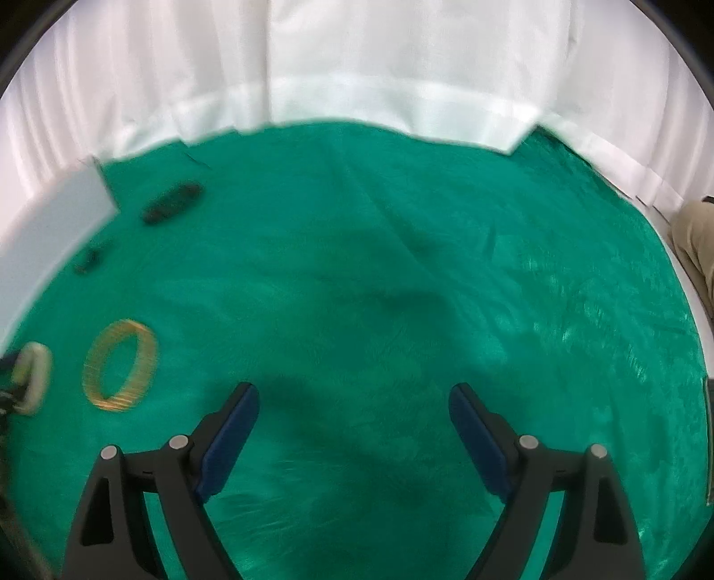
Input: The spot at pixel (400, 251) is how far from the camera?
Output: 17.9cm
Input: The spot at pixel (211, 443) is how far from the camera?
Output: 6.7cm
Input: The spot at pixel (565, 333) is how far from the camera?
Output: 13.8cm
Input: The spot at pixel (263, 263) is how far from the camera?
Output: 17.8cm
